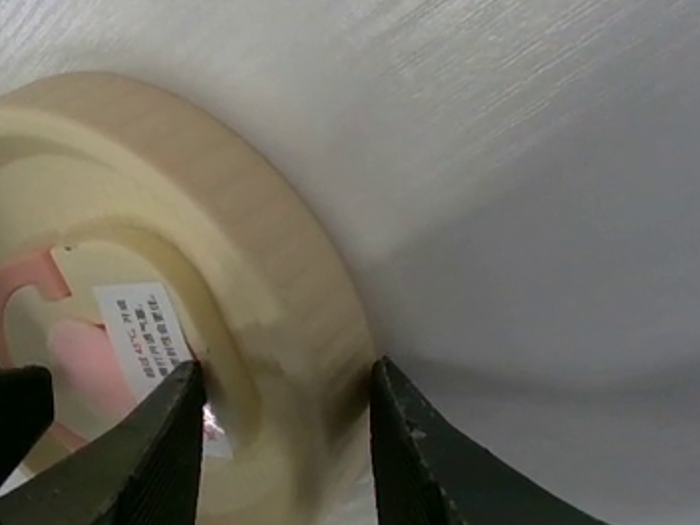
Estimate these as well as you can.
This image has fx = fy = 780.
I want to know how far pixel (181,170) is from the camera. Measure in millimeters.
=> 129
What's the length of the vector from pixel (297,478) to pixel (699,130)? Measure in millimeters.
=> 92
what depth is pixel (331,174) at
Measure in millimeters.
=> 134
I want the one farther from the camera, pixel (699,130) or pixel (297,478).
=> pixel (297,478)
